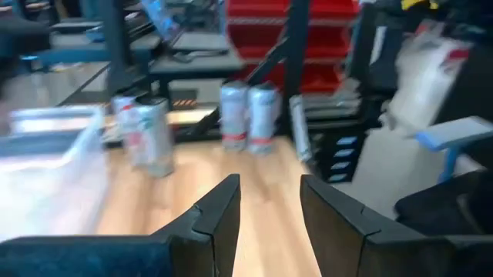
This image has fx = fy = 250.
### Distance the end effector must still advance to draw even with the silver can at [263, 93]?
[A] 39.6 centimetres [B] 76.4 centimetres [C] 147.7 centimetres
[A]

